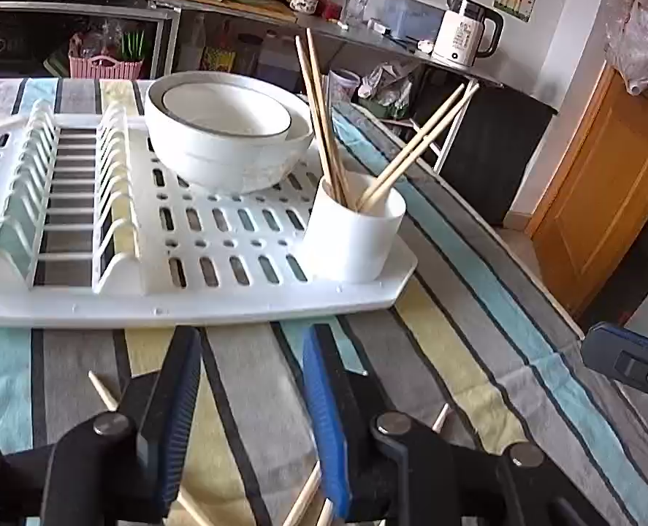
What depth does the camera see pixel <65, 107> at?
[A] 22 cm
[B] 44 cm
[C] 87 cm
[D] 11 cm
B

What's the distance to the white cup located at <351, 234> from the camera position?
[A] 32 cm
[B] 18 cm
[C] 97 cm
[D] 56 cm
A

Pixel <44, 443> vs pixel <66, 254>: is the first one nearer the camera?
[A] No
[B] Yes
B

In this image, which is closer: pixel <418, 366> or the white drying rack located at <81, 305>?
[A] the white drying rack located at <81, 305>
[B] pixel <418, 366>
A

